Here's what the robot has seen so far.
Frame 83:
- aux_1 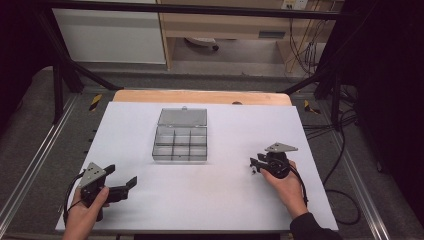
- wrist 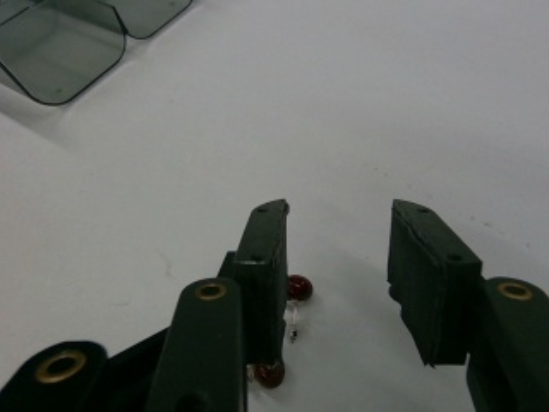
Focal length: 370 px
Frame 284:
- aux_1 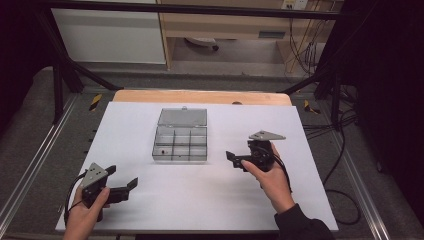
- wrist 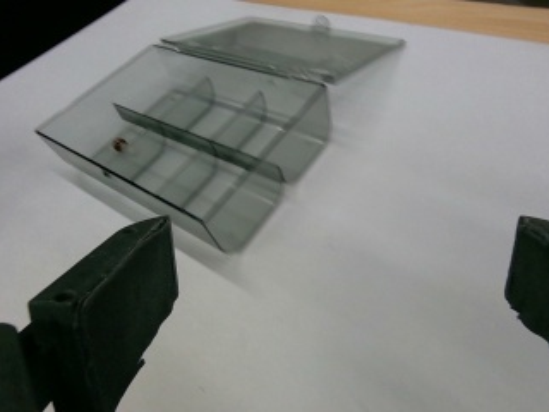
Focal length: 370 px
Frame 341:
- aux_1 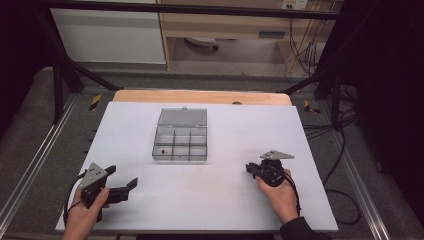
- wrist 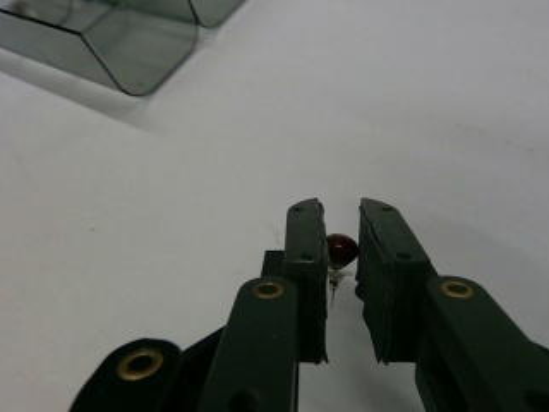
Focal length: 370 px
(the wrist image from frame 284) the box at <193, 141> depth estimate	28.0 cm
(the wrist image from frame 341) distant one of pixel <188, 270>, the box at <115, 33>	the box at <115, 33>
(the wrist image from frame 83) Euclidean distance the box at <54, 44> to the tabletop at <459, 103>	18.8 cm
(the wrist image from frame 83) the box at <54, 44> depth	17.9 cm
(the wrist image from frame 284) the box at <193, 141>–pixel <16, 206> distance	15.4 cm
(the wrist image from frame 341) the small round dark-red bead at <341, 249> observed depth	10.1 cm
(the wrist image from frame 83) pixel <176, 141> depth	17.5 cm
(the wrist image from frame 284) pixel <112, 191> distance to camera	29.4 cm
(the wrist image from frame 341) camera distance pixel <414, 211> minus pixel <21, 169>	-6.5 cm
